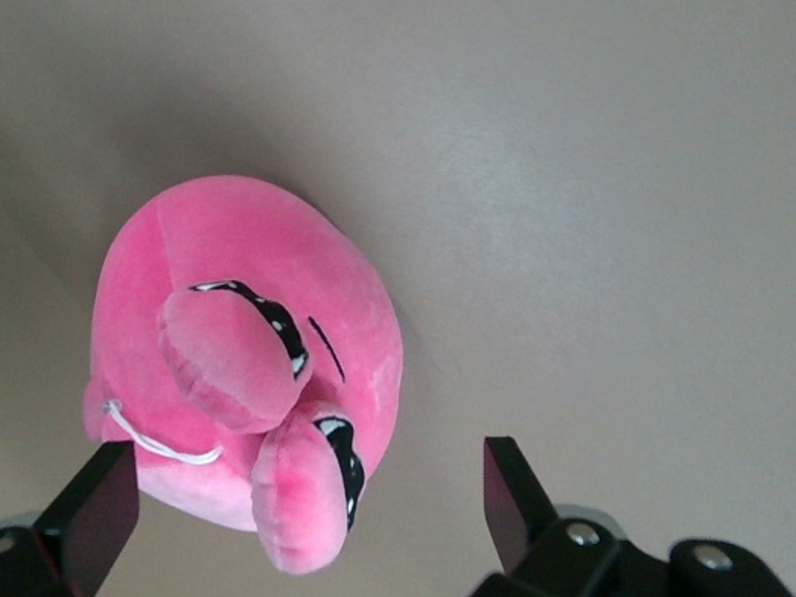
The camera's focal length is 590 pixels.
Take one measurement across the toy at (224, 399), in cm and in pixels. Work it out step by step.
Actual size ≈ 14.6 cm
Opposite edges: (172, 505), (317, 213)
Apparent size = √((317 − 172)² + (505 − 213)²) = 326 px
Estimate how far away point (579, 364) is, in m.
0.367
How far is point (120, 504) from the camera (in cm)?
13.9
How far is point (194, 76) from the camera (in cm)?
35.7
